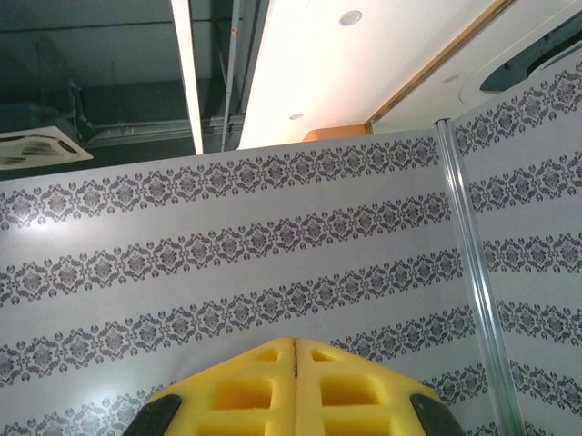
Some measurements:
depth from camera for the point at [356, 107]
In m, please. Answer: Maybe 3.593 m.
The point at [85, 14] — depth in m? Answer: Somewhere near 2.869 m.
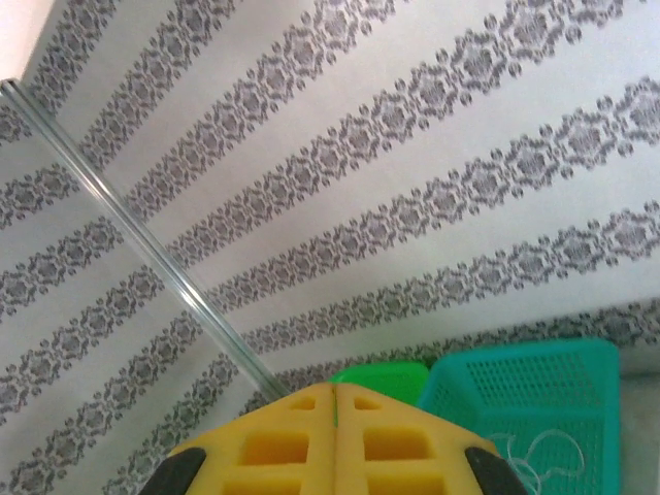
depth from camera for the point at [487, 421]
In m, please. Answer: Maybe 0.631 m.
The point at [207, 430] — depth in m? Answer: Somewhere near 0.890 m.
